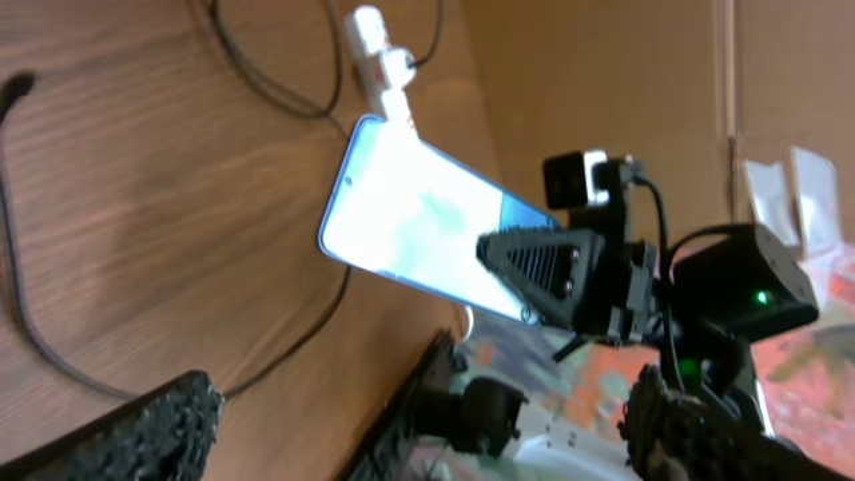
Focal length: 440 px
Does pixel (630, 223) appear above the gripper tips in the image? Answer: yes
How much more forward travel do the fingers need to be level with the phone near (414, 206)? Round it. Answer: 15 cm
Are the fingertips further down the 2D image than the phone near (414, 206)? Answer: yes
